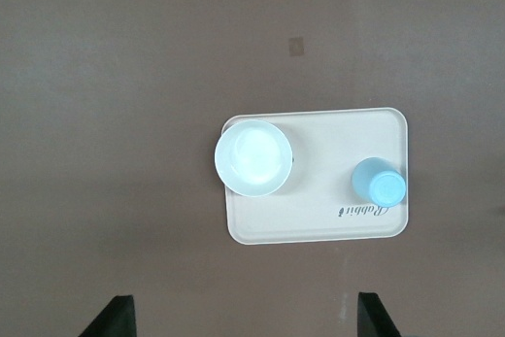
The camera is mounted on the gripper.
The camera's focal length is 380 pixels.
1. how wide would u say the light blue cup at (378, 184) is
64 millimeters.
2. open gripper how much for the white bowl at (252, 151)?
118 millimeters.
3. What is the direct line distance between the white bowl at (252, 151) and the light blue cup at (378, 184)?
201 millimeters.
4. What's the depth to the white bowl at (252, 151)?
609 millimeters.
